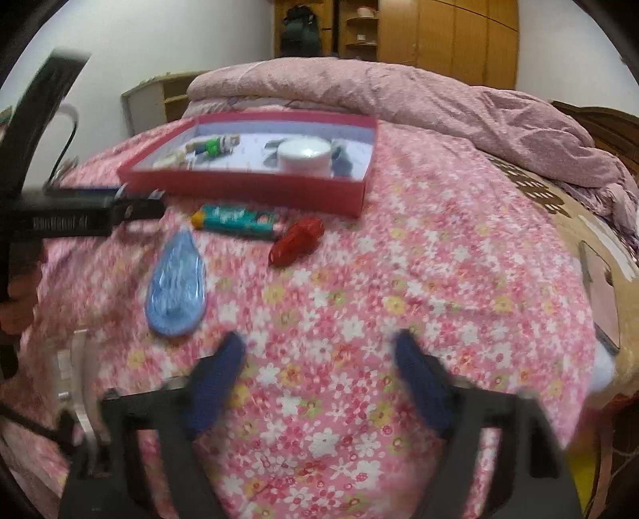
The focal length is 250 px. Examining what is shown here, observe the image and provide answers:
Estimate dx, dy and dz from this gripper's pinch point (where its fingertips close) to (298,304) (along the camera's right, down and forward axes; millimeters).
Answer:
(-13, -17, 6)

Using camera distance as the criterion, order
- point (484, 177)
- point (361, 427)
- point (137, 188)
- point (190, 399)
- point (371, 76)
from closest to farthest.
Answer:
point (190, 399), point (361, 427), point (137, 188), point (484, 177), point (371, 76)

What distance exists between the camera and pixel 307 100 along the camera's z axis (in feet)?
2.064

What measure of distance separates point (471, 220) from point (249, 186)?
173 millimetres

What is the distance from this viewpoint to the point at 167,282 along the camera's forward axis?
5.27 inches

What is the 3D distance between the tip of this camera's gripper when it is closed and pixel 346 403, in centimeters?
3.9

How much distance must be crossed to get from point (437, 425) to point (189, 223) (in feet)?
0.674

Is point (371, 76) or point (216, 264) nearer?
point (216, 264)

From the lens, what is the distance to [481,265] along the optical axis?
137 mm

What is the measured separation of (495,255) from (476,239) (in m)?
0.019

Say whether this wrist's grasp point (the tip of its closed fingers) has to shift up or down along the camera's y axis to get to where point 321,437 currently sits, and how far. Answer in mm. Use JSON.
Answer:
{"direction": "down", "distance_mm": 39}

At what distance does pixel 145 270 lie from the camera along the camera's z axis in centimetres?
14.9

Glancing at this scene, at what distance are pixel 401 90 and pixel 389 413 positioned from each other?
2.476 ft

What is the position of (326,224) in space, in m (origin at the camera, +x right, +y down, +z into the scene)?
(0.005, -0.032, 0.175)

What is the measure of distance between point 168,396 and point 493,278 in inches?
6.98

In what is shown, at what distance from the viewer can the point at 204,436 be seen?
0.088 meters

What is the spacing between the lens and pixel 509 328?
0.109 meters

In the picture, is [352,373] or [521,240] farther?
[521,240]

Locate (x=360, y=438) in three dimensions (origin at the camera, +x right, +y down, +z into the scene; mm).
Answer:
(18, 76, 90)

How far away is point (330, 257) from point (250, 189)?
0.085 m

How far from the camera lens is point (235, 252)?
0.517ft

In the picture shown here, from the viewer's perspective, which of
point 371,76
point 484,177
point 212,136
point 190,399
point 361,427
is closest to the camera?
point 190,399

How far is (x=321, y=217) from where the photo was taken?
0.180 metres

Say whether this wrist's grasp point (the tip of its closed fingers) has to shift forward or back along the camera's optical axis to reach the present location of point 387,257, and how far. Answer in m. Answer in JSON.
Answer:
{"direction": "forward", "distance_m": 0.025}

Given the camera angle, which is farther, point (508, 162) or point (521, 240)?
point (508, 162)

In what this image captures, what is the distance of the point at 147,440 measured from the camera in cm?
8.1

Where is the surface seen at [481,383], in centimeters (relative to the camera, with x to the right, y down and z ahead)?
(8.5, 6.0, 9.8)
